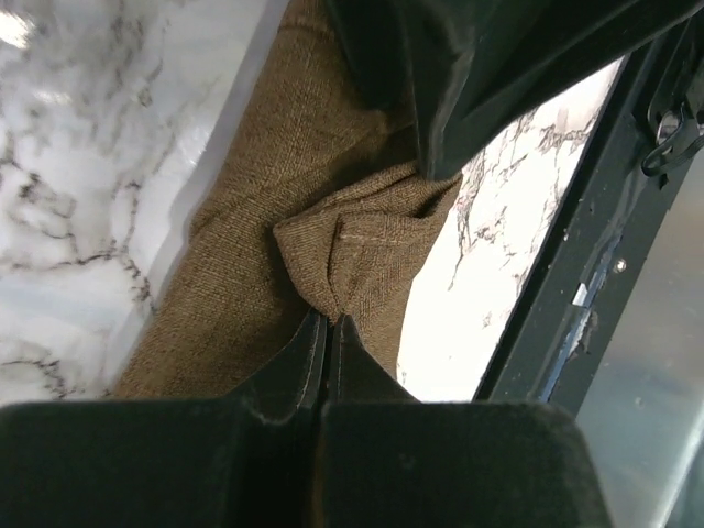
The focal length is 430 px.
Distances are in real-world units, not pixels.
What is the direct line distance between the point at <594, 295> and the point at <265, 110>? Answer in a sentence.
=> The straight-line distance between the point at <594, 295> and the point at <265, 110> is 27 cm.
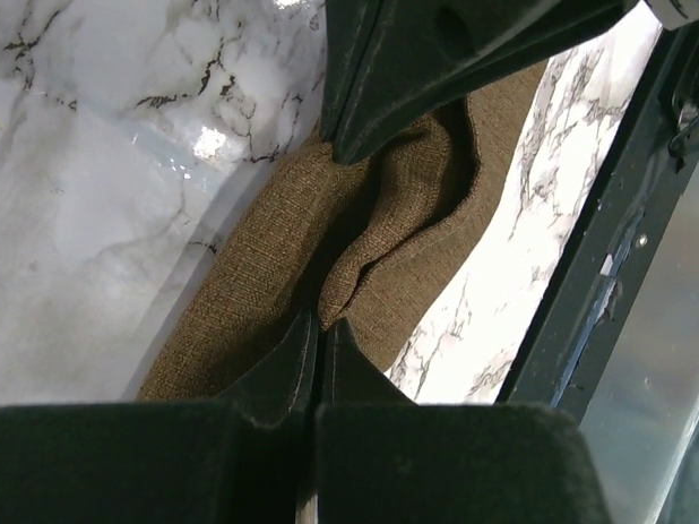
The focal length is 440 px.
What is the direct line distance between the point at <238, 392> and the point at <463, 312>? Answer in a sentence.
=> The straight-line distance between the point at <238, 392> and the point at <463, 312> is 17 cm.
